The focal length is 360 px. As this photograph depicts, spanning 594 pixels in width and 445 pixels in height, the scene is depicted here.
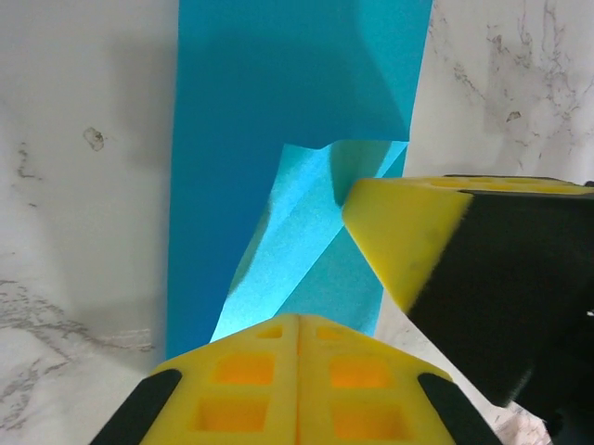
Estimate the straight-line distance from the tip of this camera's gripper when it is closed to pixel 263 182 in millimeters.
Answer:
47

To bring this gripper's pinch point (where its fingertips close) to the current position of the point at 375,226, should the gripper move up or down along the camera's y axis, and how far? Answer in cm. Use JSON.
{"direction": "up", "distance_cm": 2.8}

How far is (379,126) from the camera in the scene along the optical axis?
0.451 ft

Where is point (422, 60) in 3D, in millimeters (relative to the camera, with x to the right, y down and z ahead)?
(51, -64, 144)

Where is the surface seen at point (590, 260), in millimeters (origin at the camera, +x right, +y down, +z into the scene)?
(64, 9, 78)

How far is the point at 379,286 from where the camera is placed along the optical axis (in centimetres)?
16.1

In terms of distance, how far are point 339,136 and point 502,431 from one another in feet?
1.05

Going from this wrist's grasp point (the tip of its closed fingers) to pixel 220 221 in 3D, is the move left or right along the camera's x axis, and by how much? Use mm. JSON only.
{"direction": "left", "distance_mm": 24}

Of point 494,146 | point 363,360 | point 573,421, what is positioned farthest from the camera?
point 494,146

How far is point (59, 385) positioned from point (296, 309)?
0.08m

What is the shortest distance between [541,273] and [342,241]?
0.07 meters

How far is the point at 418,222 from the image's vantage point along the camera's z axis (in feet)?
0.31

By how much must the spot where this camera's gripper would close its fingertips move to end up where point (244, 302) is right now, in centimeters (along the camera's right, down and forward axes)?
(-1.8, -0.2, 2.7)

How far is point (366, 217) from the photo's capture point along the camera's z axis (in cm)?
11.0

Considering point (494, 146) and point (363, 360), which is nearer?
point (363, 360)

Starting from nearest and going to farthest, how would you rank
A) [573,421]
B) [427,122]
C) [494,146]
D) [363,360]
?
[363,360] → [573,421] → [427,122] → [494,146]

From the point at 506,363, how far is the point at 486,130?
13.4 cm

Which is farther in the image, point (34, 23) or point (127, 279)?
point (127, 279)

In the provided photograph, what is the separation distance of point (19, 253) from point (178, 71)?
58 mm

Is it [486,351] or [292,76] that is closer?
[486,351]

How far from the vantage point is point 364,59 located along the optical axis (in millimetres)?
126

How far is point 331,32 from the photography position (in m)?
0.12

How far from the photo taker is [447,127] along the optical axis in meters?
0.16

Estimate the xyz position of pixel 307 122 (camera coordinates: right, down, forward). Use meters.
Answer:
(0.004, -0.032, 0.119)

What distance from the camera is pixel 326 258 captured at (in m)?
0.14

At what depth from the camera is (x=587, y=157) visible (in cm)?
27.3

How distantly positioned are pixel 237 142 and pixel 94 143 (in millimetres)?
37
